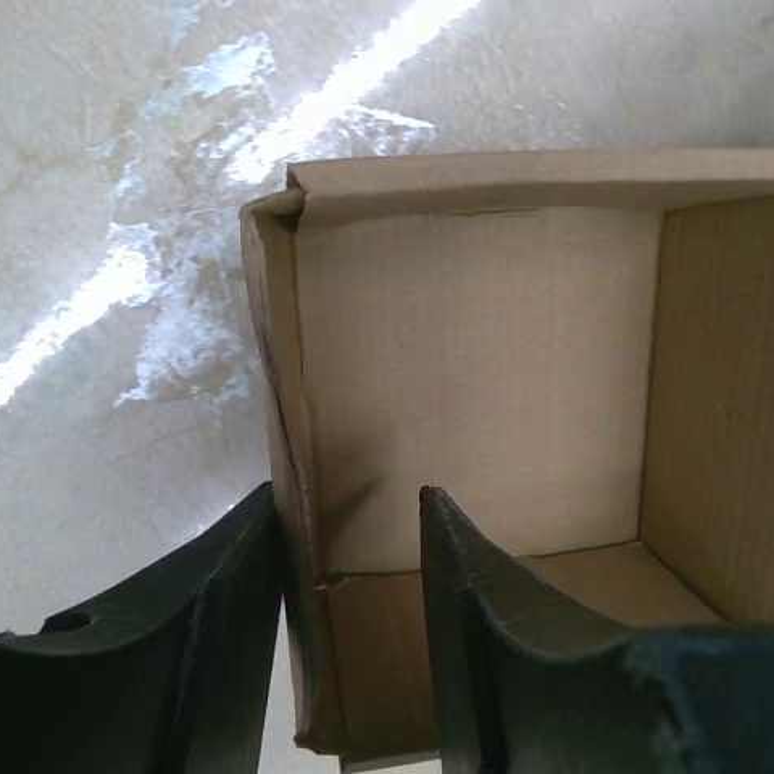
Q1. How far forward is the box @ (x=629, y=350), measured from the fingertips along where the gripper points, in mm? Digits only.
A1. 42

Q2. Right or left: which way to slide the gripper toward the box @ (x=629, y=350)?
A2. right

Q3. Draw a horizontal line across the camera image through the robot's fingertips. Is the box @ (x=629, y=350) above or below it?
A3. above

